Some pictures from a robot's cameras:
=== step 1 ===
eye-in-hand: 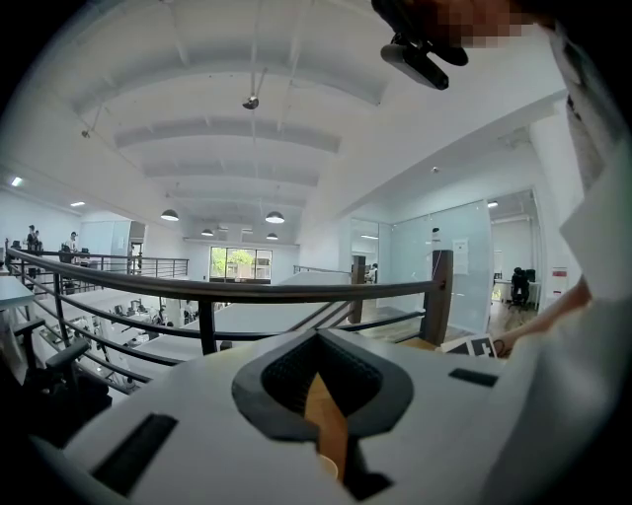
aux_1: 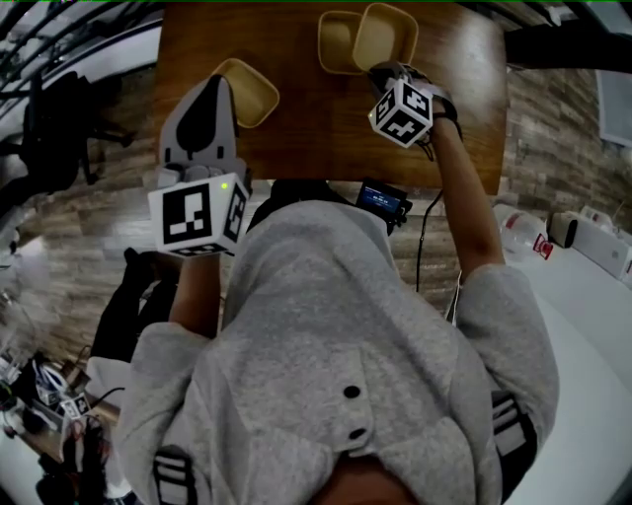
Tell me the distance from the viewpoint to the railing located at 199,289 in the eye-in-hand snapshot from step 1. The railing located at 199,289 in the eye-in-hand snapshot from step 1 has a depth from the camera of 0.52 m.
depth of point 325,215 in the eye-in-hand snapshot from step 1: The estimated depth of point 325,215 in the eye-in-hand snapshot from step 1 from the camera is 3.77 m.
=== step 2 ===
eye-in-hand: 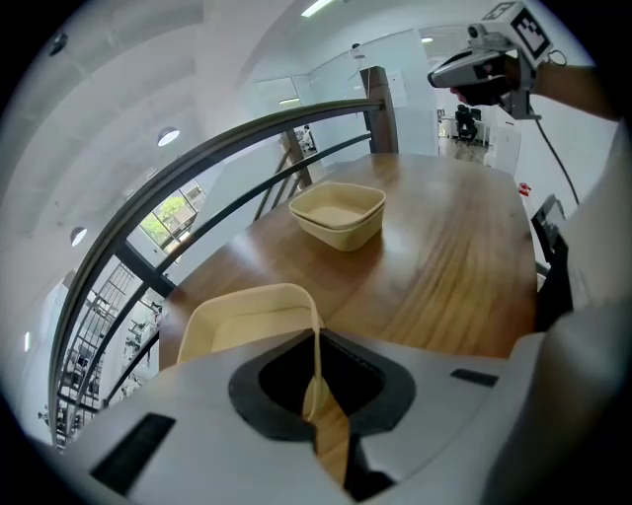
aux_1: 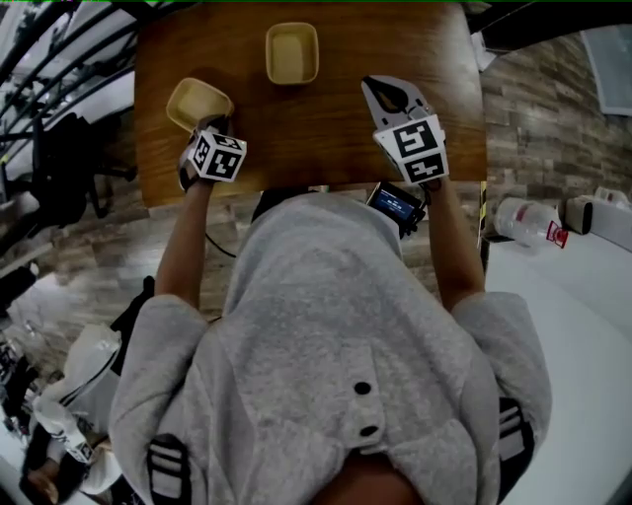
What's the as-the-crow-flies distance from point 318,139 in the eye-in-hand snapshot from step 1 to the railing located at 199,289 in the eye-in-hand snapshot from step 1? The distance of point 318,139 in the eye-in-hand snapshot from step 1 from the railing located at 199,289 in the eye-in-hand snapshot from step 1 is about 3.72 m.
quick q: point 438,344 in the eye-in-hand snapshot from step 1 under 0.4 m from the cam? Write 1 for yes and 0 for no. 0
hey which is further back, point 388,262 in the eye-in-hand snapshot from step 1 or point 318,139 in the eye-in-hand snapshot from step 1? Seen from the camera, of point 388,262 in the eye-in-hand snapshot from step 1 and point 318,139 in the eye-in-hand snapshot from step 1 the further one is point 388,262 in the eye-in-hand snapshot from step 1.
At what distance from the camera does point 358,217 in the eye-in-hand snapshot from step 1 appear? The distance between the lens and point 358,217 in the eye-in-hand snapshot from step 1 is 3.77 m.
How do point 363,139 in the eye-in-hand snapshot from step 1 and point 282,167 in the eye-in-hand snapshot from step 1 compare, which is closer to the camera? Of the two, point 363,139 in the eye-in-hand snapshot from step 1 and point 282,167 in the eye-in-hand snapshot from step 1, the one nearest the camera is point 363,139 in the eye-in-hand snapshot from step 1.
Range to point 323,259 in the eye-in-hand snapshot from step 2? From the lens, point 323,259 in the eye-in-hand snapshot from step 2 is about 0.24 m away.
